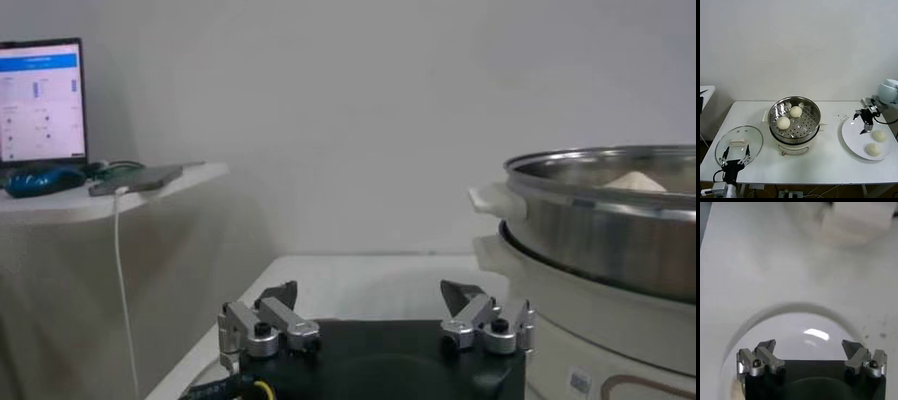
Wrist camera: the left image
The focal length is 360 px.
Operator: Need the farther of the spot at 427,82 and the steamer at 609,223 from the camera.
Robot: The spot at 427,82
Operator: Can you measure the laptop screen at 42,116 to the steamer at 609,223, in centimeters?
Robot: Approx. 89.9 cm
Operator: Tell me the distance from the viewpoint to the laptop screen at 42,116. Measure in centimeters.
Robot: Approx. 67.3 cm
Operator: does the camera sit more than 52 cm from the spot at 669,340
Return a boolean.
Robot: False
